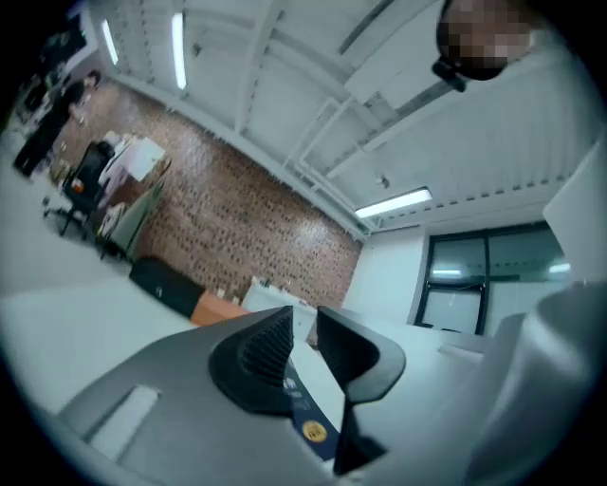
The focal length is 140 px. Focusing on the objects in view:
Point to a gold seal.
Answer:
(314,432)

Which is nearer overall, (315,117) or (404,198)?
(315,117)

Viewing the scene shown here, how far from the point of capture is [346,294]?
2.737 meters

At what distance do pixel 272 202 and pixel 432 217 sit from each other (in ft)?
8.696

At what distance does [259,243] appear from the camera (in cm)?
213.2

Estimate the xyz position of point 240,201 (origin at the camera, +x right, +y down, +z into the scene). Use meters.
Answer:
(-0.999, -0.587, 2.053)

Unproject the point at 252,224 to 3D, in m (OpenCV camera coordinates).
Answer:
(-0.807, -0.235, 2.114)

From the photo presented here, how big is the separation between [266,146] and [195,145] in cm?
125.4

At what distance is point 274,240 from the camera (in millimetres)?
2243

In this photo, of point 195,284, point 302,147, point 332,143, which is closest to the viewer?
point 195,284

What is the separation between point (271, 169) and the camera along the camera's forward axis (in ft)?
7.500

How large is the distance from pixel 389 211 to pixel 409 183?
0.761 meters

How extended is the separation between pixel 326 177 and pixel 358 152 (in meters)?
0.728

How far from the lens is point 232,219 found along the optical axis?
198.5cm

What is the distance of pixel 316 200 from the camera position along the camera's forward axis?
8.423 feet

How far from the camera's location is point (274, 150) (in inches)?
93.72

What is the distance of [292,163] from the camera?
7.955 ft

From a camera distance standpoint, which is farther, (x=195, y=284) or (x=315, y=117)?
(x=315, y=117)
